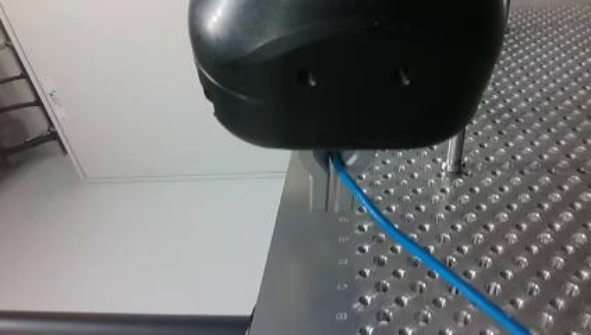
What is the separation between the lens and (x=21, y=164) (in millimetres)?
1792

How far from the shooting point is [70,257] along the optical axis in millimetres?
1298

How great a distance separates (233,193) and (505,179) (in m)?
1.228

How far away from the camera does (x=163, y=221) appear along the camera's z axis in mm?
1393

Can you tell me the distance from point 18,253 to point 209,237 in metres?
0.611

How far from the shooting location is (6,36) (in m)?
1.486

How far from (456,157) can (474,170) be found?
0.020 metres

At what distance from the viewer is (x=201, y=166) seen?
1.530 meters

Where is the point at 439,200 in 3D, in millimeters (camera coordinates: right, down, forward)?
(100, 14, 303)

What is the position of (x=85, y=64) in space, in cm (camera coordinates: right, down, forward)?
(-67.3, -36.3, 133.4)

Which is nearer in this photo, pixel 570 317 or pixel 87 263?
pixel 570 317

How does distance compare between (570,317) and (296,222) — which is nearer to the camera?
(570,317)

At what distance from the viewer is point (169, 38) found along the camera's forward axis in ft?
4.134

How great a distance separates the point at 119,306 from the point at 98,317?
0.949m

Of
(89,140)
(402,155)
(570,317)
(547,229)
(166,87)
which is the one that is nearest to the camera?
(570,317)

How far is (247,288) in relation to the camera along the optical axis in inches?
44.26

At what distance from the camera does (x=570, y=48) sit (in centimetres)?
50.3
